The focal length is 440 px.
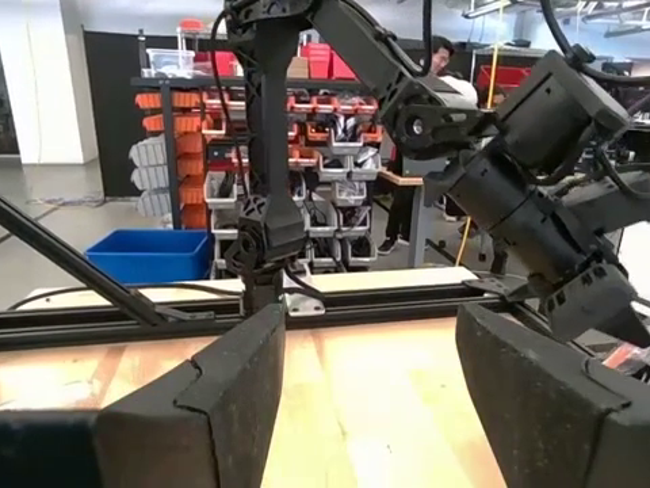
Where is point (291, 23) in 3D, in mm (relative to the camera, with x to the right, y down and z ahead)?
(-35, -233, 463)

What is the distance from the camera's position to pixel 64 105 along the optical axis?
4661 millimetres

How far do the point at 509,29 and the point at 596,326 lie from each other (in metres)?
5.342

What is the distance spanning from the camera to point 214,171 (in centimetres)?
220.9

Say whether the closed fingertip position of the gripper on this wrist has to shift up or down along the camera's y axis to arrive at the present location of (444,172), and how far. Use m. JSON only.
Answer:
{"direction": "up", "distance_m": 0.078}

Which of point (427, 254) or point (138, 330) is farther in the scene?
point (427, 254)

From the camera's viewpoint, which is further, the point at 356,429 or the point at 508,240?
the point at 356,429

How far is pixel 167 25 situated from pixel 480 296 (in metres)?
4.889

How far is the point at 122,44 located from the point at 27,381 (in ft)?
13.297

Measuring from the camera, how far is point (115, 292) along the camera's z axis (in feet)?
1.775

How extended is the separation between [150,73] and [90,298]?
2.112 m

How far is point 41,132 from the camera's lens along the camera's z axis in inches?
185.82

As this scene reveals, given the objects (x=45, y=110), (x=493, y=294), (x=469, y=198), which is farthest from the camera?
(x=45, y=110)

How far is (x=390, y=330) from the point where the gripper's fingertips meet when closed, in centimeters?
50.7

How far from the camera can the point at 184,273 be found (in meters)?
2.076

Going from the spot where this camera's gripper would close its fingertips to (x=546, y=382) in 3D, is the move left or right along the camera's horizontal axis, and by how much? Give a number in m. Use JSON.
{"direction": "right", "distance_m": 0.024}

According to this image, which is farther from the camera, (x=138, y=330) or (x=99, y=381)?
(x=138, y=330)

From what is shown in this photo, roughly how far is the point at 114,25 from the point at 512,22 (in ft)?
13.863

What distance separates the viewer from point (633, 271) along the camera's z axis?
222.3 cm

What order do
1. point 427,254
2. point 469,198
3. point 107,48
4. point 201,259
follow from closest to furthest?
1. point 469,198
2. point 201,259
3. point 427,254
4. point 107,48

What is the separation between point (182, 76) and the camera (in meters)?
2.344

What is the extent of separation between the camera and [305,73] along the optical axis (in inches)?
80.75

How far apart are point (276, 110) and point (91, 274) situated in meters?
0.296

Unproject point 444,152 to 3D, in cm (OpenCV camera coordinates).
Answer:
(9.7, -7.4, 35.4)

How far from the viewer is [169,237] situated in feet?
7.564

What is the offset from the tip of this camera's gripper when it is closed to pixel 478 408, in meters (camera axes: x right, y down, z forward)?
(0.022, 0.016, -0.016)

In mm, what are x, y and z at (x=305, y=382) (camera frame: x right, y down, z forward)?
(-22, 155, 487)
